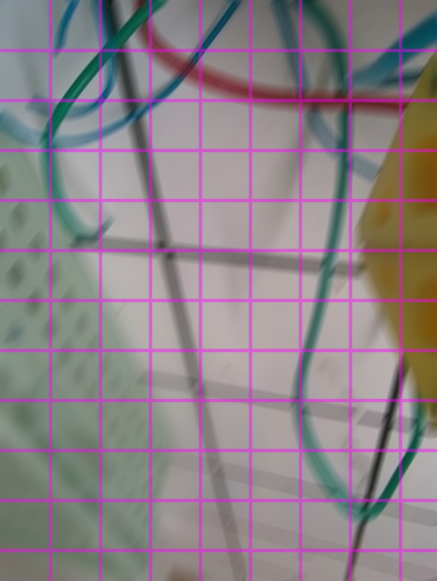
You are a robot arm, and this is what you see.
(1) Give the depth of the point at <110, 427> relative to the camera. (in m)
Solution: 0.237
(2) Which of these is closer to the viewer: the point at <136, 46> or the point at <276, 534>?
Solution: point at <136, 46>
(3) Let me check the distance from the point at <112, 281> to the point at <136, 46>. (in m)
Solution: 0.111
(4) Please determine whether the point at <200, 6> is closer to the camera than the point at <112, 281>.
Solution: Yes
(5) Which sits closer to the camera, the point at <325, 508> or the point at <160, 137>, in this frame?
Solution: point at <160, 137>
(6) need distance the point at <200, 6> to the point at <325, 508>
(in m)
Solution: 0.318
